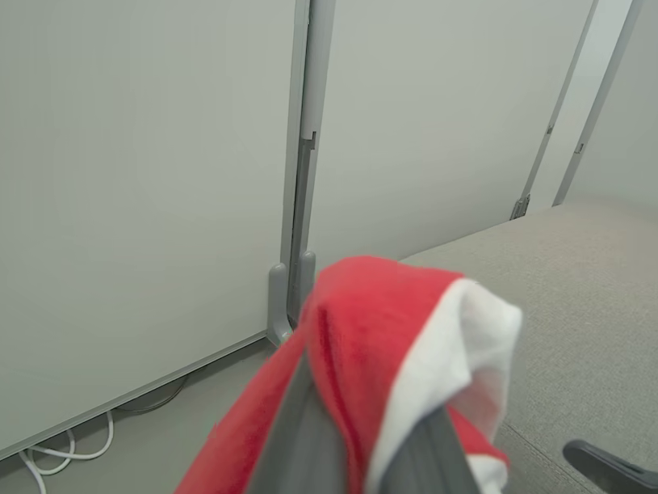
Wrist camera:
whether the point at x=129, y=318 is farther from the viewer than the point at x=67, y=2 -> Yes
Depth of the point at x=563, y=28 from the viewer? -> 1106 millimetres
the point at x=48, y=386 further than 1000 millimetres from cam -> No
Is the point at x=638, y=108 at a shallower depth than the point at x=76, y=182? -> No
What's the camera depth reading for the point at x=306, y=115? -> 698 millimetres
If you measured straight from the point at x=638, y=108 to the point at x=306, y=115 with a ruler, what would you get? -> 1091 millimetres
